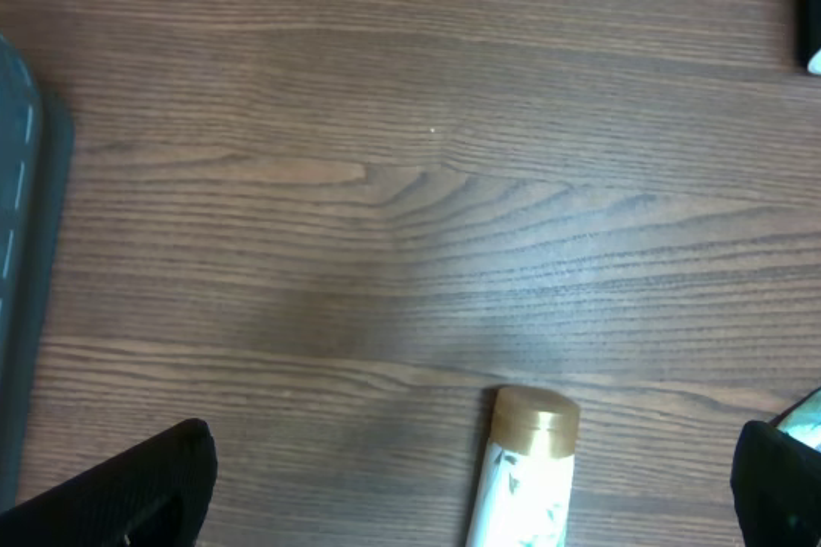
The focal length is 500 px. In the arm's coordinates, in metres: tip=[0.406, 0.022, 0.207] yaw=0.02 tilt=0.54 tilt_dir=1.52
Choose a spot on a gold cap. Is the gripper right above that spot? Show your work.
Gold cap: at (534, 415)
Spot straight below the gripper: (450, 357)
Error right in the picture ≈ 0.044 m
Error up in the picture ≈ -0.026 m
Picture right, in the arm's axes = (cos(yaw), sin(yaw)) = (cos(0.02), sin(0.02)) = (1.000, 0.020)
Picture up, in the arm's axes = (-sin(yaw), cos(yaw)) = (-0.020, 1.000)
Move = error right × picture right + error up × picture up = 0.044 × (1.000, 0.020) + (-0.026) × (-0.020, 1.000) = (0.045, -0.025) m
New position = tip + move = (0.406, 0.022) + (0.045, -0.025) = (0.451, -0.003) m
Distance to move = √(0.045² + (-0.025)²) = 0.051 m
Lined up (within 0.02 m)? 0.051 ≥ 0.02, so no
